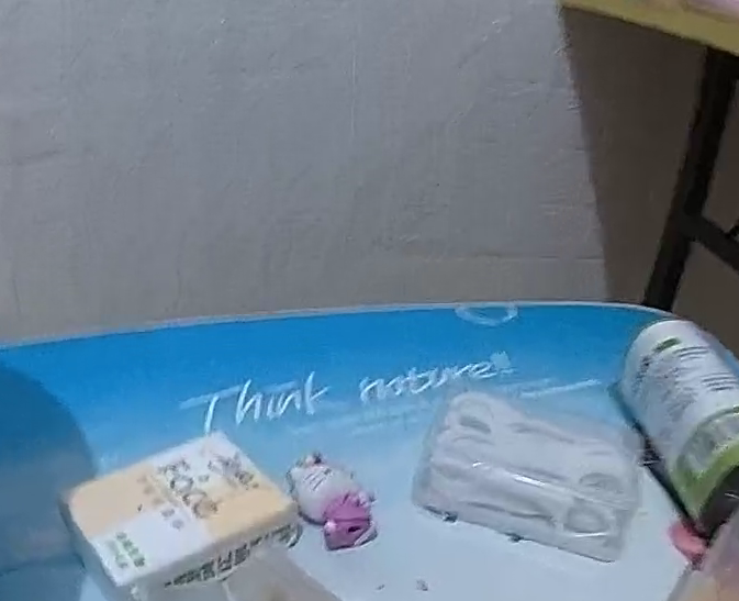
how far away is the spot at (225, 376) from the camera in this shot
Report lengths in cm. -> 29.7 cm
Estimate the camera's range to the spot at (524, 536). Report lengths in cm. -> 22.1 cm
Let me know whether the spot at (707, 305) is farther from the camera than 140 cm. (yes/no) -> No
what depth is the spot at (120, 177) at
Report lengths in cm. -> 69.8 cm
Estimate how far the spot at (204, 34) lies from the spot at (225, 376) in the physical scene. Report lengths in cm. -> 48.4 cm
